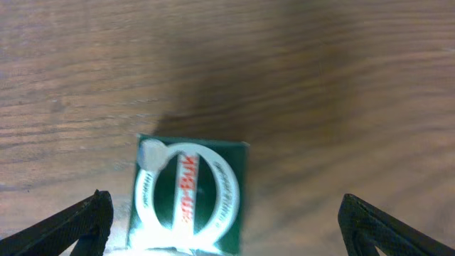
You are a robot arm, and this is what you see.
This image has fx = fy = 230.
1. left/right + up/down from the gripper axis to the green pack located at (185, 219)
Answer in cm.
The in-plane displacement from the gripper axis to the green pack located at (185, 219) amounts to 2.1 cm to the left and 2.5 cm down.
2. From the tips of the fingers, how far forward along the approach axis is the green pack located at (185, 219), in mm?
The green pack located at (185, 219) is 19 mm ahead.
